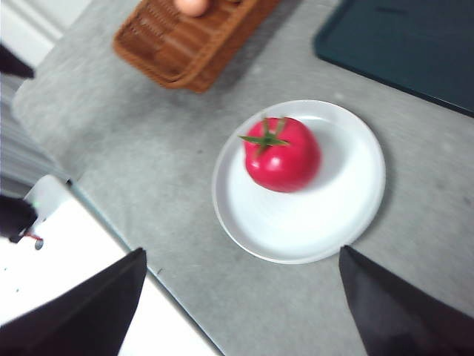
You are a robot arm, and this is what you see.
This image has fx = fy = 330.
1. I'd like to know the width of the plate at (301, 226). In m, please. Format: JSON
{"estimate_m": 0.186}
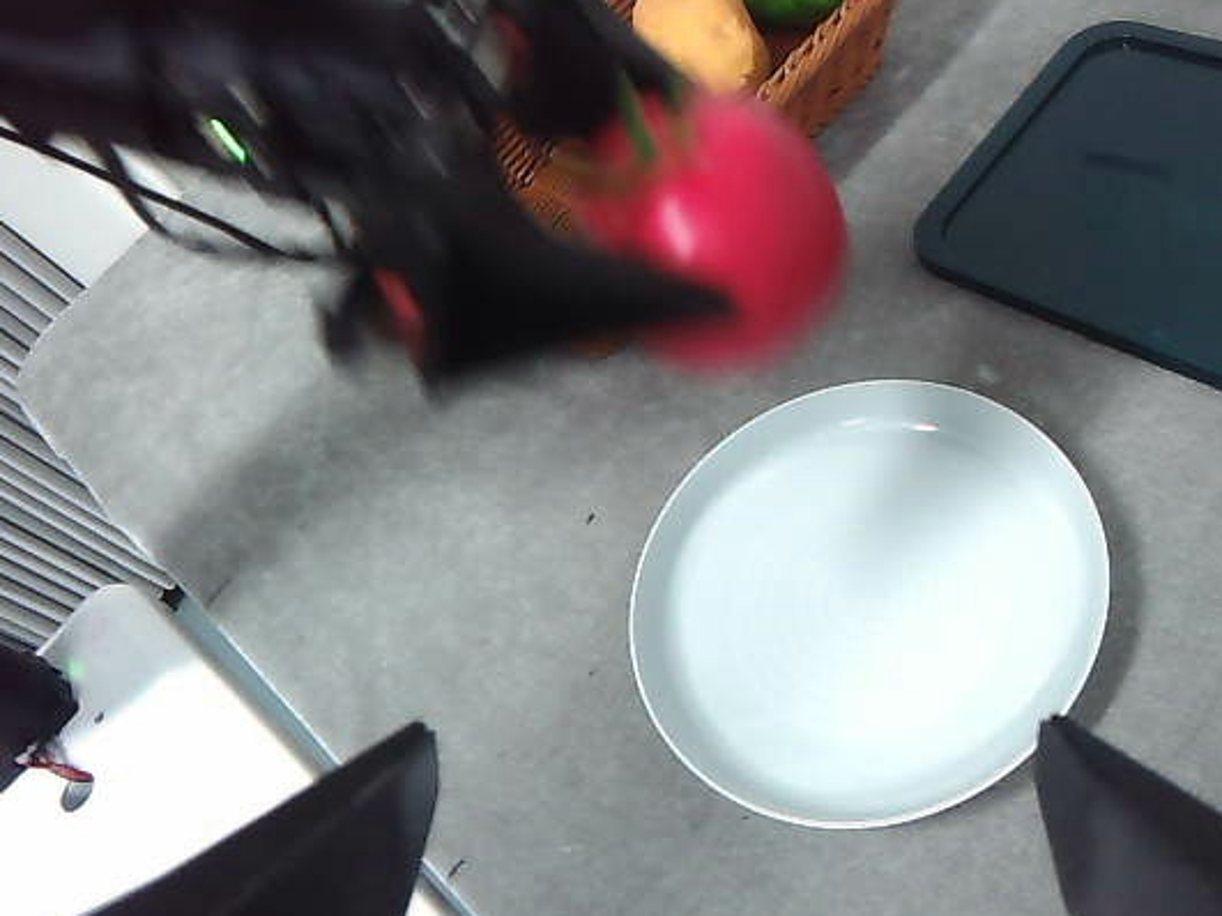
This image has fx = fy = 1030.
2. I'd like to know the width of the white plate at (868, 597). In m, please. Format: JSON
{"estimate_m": 0.182}
